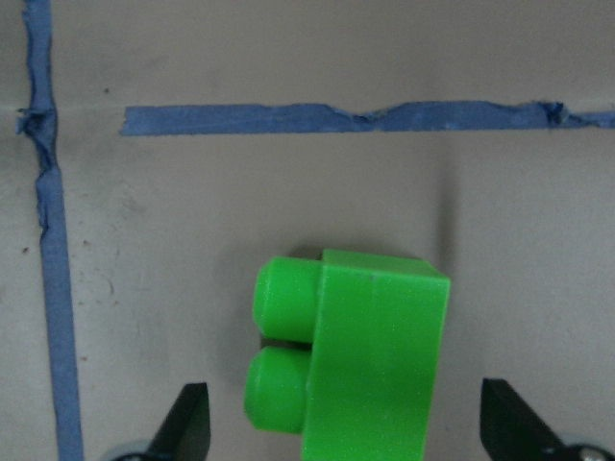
The camera is separated from the spot at (370, 281) by 5.1 inches.
The camera is separated from the spot at (591, 322) by 6.4 inches.
The camera is separated from the spot at (87, 175) by 6.3 inches.
The camera is separated from the spot at (59, 184) by 6.3 inches.
